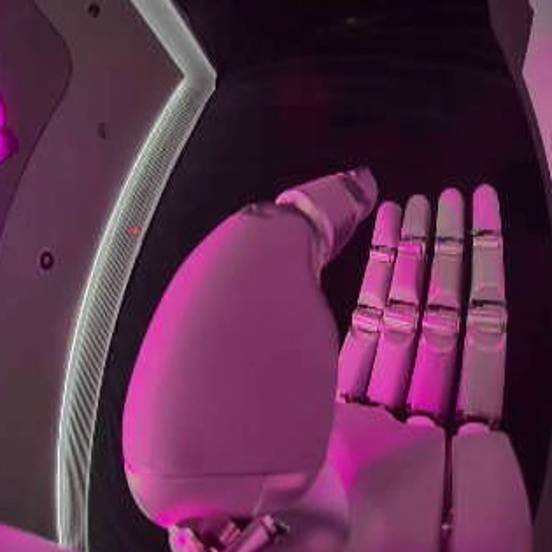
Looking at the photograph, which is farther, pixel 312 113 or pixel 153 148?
pixel 153 148

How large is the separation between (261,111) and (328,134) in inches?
18.72

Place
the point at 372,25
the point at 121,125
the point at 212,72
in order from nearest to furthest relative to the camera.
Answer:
the point at 372,25 < the point at 121,125 < the point at 212,72

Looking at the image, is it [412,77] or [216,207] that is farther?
[216,207]

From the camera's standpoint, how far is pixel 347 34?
3.258 ft

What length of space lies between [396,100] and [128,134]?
5.051 ft

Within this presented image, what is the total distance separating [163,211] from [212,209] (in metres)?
0.473

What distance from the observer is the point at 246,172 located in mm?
1073

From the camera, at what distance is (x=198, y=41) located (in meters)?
1.459

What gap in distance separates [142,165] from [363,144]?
134.4 cm

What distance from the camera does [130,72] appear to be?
118.4 centimetres

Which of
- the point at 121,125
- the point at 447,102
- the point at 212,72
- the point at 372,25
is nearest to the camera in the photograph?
the point at 447,102

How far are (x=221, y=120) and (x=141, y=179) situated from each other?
1.974 feet

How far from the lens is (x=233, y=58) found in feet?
4.919

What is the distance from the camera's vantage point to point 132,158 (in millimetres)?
1330

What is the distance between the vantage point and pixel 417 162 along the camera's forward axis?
0.634 meters

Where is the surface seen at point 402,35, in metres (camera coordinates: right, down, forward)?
(0.572, -0.946, 0.797)

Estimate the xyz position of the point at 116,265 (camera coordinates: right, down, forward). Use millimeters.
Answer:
(-1001, -42, 1317)

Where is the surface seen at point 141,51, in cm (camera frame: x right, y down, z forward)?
(-96.6, -116.5, 119.0)

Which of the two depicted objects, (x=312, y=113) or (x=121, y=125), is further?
(x=121, y=125)

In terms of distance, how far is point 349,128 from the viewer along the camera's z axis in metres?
0.829

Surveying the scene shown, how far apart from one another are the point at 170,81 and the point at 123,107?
380 mm

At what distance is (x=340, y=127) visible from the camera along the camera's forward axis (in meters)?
0.854
